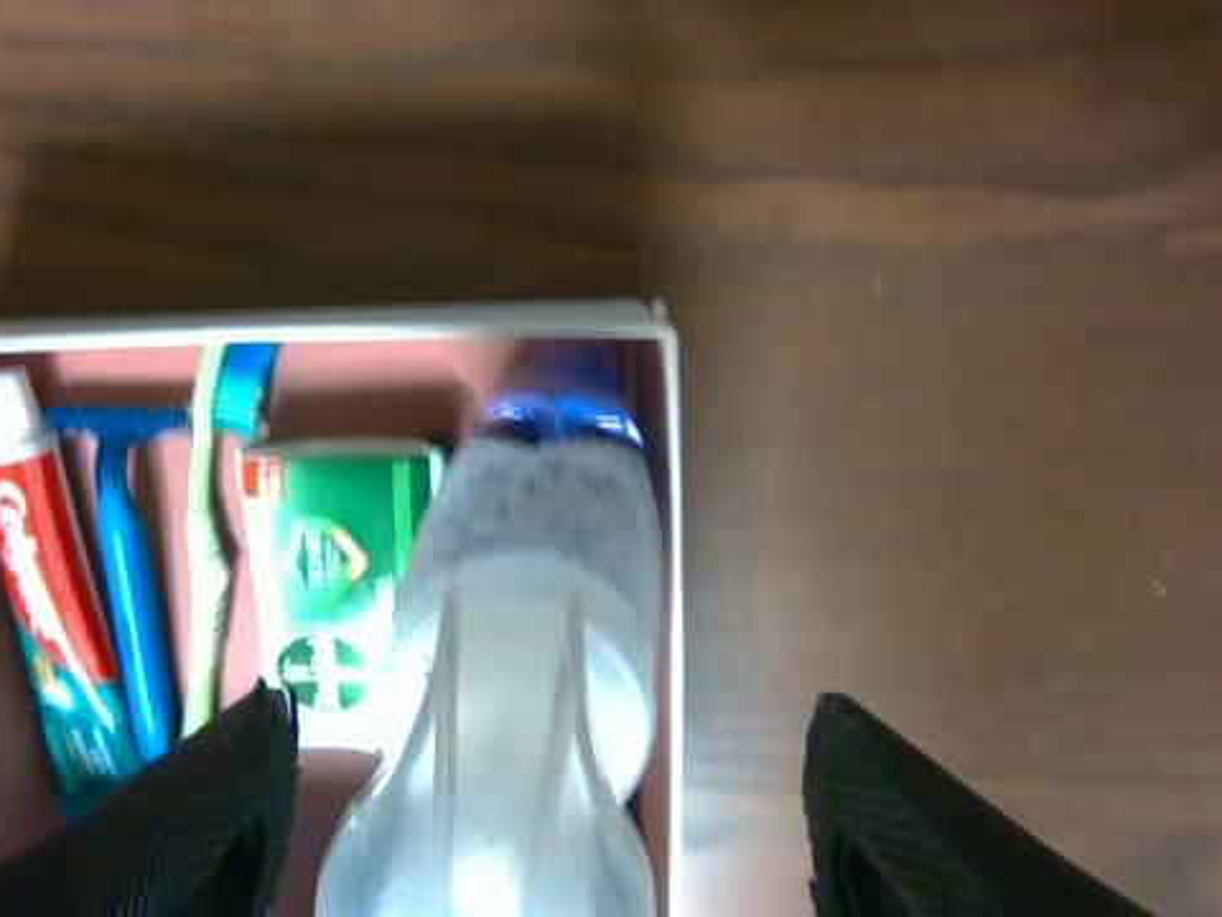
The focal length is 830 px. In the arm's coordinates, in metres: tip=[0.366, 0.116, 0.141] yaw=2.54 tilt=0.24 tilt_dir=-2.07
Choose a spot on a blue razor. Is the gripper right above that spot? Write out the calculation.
Blue razor: pixel (123, 429)
Spot straight below the gripper: (545, 758)
Gap right in the picture ≈ -0.124 m
Gap up in the picture ≈ 0.016 m
Picture right, in the arm's axes = (cos(yaw), sin(yaw)) = (cos(2.54), sin(2.54)) = (-0.824, 0.566)
Picture up, in the arm's axes = (-sin(yaw), cos(yaw)) = (-0.566, -0.824)
Move = gap right × picture right + gap up × picture up = -0.124 × (-0.824, 0.566) + 0.016 × (-0.566, -0.824) = (0.093, -0.083) m
New position = tip + move = (0.366, 0.116) + (0.093, -0.083) = (0.459, 0.033) m
Distance to move = √(0.093² + (-0.083)²) = 0.125 m
Lined up (within 0.02 m)? 0.125 ≥ 0.02, so no
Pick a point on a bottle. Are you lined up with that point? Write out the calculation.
Bottle: pixel (490, 829)
Spot straight below the gripper: (545, 758)
Gap right in the picture ≈ -0.005 m
Gap up in the picture ≈ 0.002 m
Picture right, in the arm's axes = (cos(yaw), sin(yaw)) = (cos(2.54), sin(2.54)) = (-0.824, 0.566)
Picture up, in the arm's axes = (-sin(yaw), cos(yaw)) = (-0.566, -0.824)
Move = gap right × picture right + gap up × picture up = -0.005 × (-0.824, 0.566) + 0.002 × (-0.566, -0.824) = (0.003, -0.004) m
New position = tip + move = (0.366, 0.116) + (0.003, -0.004) = (0.369, 0.112) m
Distance to move = √(0.003² + (-0.004)²) = 0.005 m
Lined up (within 0.02 m)? 0.005 < 0.02, so yes
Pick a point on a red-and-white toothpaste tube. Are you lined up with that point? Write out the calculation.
Red-and-white toothpaste tube: pixel (26, 500)
Spot straight below the gripper: (545, 758)
Gap right in the picture ≈ -0.148 m
Gap up in the picture ≈ -0.003 m
Picture right, in the arm's axes = (cos(yaw), sin(yaw)) = (cos(2.54), sin(2.54)) = (-0.824, 0.566)
Picture up, in the arm's axes = (-sin(yaw), cos(yaw)) = (-0.566, -0.824)
Move = gap right × picture right + gap up × picture up = -0.148 × (-0.824, 0.566) + (-0.003) × (-0.566, -0.824) = (0.124, -0.081) m
New position = tip + move = (0.366, 0.116) + (0.124, -0.081) = (0.490, 0.035) m
Distance to move = √(0.124² + (-0.081)²) = 0.148 m
Lined up (within 0.02 m)? 0.148 ≥ 0.02, so no
